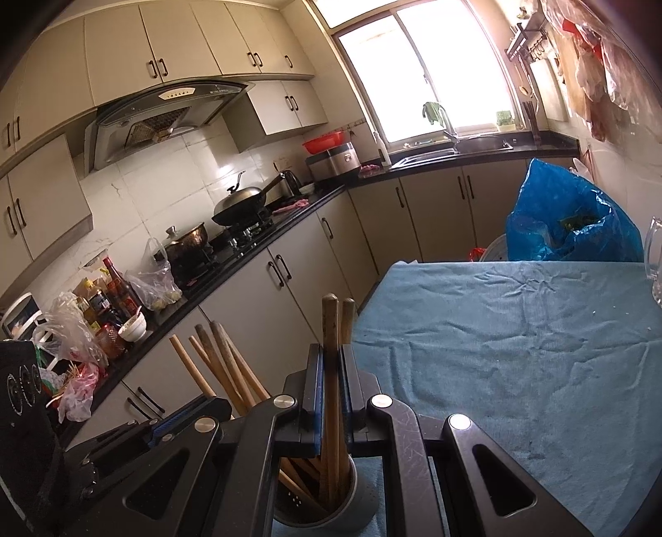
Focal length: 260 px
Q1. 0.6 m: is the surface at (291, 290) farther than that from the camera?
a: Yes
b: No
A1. a

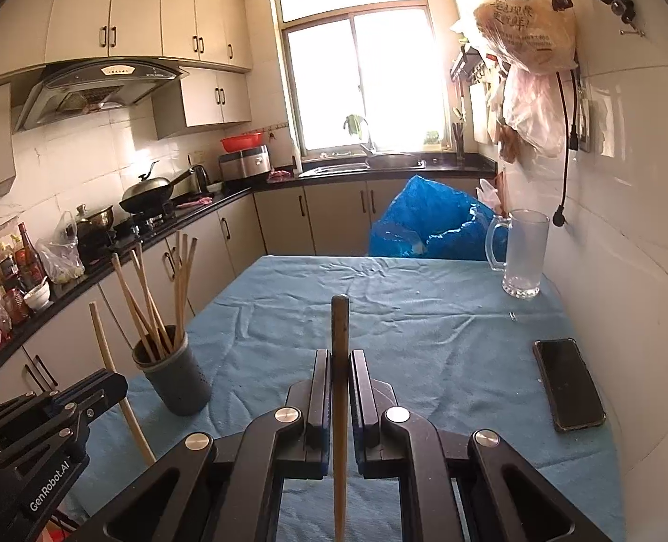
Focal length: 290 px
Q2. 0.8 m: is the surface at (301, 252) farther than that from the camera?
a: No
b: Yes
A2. b

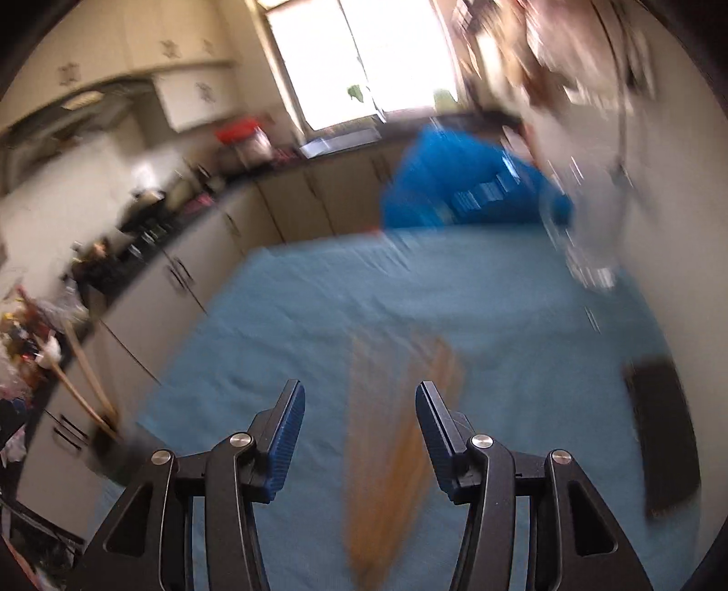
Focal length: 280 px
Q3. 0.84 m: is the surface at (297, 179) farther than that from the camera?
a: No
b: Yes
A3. b

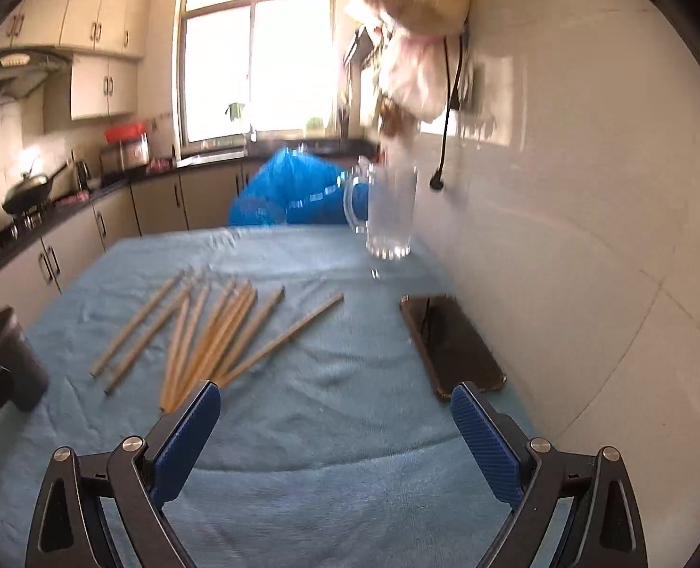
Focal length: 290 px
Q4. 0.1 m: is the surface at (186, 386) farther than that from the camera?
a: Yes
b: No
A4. a

